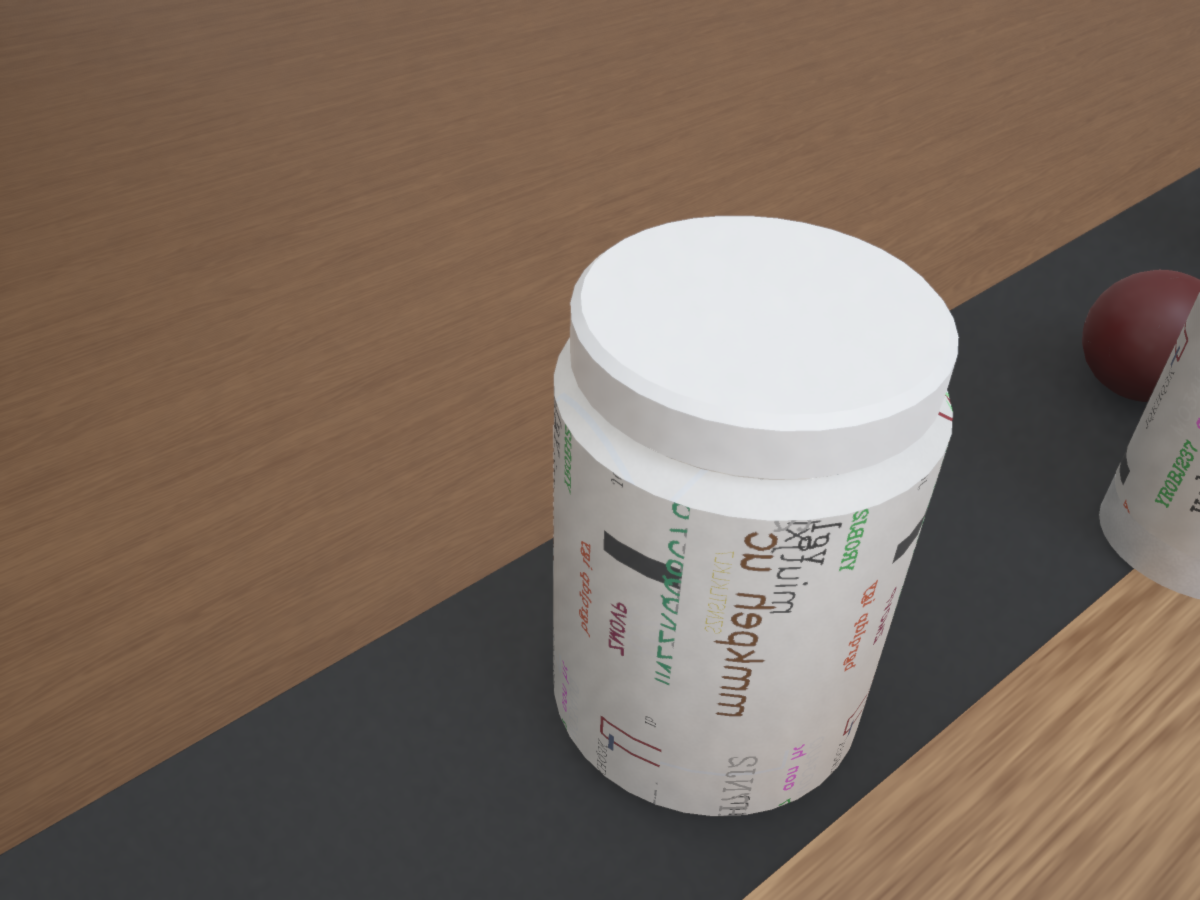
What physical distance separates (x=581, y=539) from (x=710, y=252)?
66 mm

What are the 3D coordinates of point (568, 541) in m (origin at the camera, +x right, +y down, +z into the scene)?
(-0.007, 0.020, 0.223)

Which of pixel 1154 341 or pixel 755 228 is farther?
pixel 1154 341

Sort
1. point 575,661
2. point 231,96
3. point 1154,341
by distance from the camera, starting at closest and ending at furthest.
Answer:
point 575,661, point 1154,341, point 231,96

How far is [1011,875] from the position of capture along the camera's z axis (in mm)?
245

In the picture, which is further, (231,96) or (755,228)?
(231,96)

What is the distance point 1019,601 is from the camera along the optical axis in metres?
0.313

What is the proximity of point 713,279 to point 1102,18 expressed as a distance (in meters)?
3.020

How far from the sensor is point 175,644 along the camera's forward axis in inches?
41.44

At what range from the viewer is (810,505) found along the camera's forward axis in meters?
0.187

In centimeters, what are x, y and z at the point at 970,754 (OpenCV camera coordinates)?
(9.7, 7.9, 27.0)

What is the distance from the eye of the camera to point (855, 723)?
0.836 feet

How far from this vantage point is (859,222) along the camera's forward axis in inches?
70.79

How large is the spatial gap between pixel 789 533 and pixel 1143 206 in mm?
431

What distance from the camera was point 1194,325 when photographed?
0.289 m

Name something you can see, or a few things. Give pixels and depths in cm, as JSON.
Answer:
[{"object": "ball", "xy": [1137, 330], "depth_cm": 36.5}]

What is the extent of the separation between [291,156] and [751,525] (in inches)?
75.93

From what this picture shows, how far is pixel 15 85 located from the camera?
7.057ft
